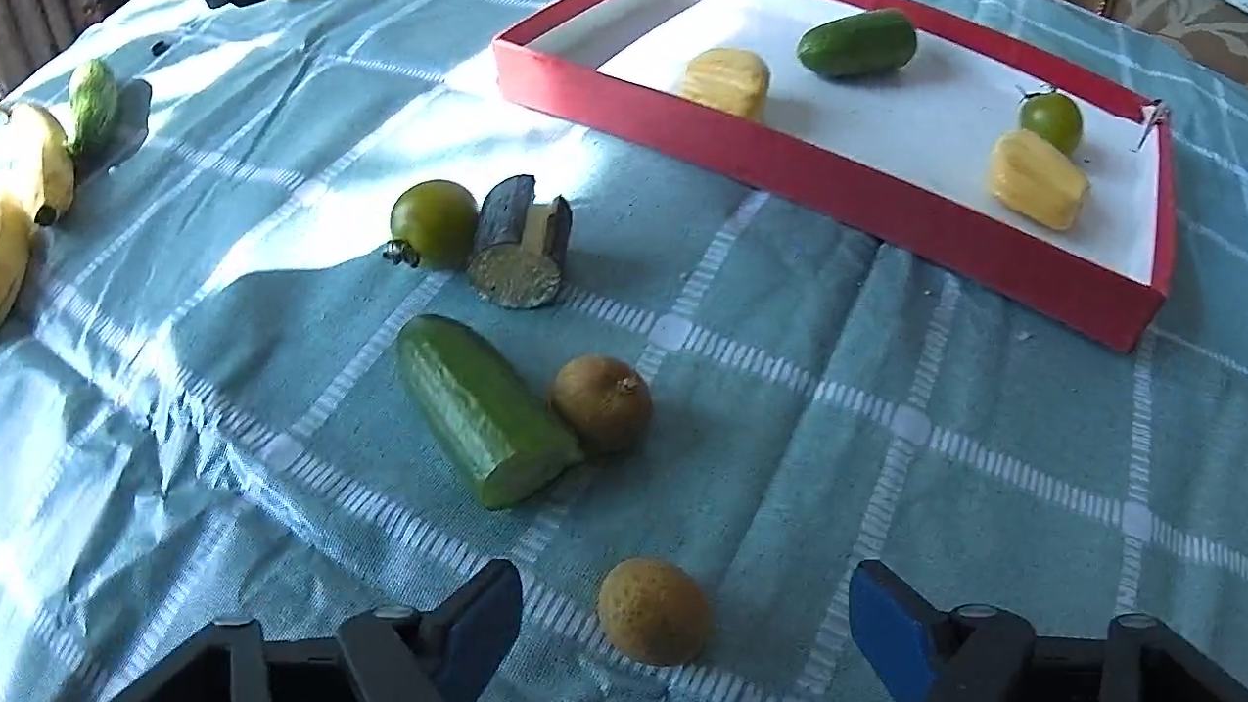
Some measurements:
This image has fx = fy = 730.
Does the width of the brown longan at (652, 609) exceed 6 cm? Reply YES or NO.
NO

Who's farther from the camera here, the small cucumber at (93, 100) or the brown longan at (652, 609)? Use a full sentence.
Given the small cucumber at (93, 100) and the brown longan at (652, 609), the farther one from the lens is the small cucumber.

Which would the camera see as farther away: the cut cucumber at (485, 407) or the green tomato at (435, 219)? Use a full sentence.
Of the cut cucumber at (485, 407) and the green tomato at (435, 219), the one with the larger depth is the green tomato.

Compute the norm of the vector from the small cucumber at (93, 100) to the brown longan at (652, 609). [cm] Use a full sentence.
Measured in 3D, the distance from the small cucumber at (93, 100) to the brown longan at (652, 609) is 44.3 cm.

